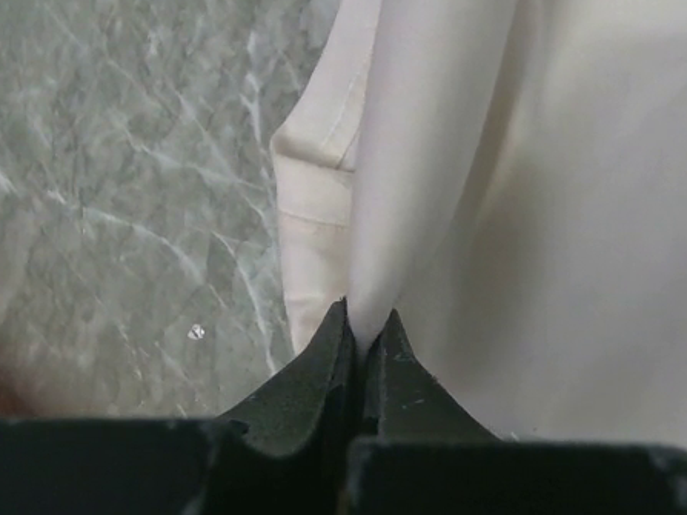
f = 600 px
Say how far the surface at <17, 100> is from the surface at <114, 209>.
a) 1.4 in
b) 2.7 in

b) 2.7 in

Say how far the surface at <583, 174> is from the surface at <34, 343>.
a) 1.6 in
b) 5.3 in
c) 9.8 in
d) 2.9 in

c) 9.8 in

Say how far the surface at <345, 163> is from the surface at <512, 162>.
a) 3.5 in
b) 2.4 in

b) 2.4 in

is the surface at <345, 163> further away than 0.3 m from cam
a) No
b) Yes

a) No

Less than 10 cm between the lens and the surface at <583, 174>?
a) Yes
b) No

b) No

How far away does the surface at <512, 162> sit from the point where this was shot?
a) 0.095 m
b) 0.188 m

b) 0.188 m

